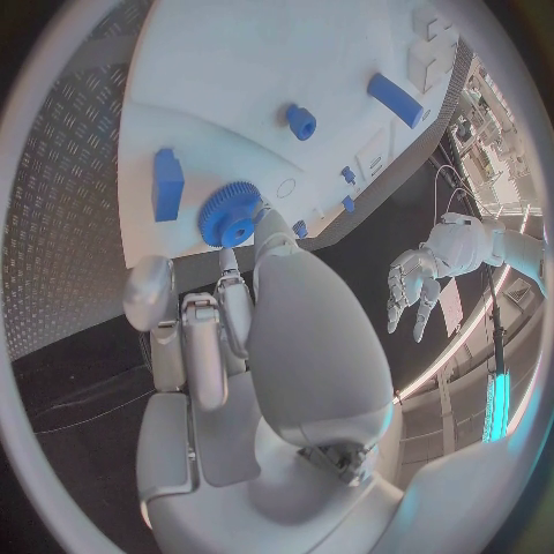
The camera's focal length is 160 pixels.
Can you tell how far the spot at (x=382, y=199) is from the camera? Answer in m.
~0.494 meters

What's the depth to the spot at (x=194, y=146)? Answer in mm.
~68 millimeters

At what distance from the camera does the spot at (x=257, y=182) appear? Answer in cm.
~12.5 centimeters

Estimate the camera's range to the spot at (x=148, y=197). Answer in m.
~0.074 meters

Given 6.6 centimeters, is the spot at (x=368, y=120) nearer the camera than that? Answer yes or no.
No

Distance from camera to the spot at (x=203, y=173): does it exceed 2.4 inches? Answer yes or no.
Yes

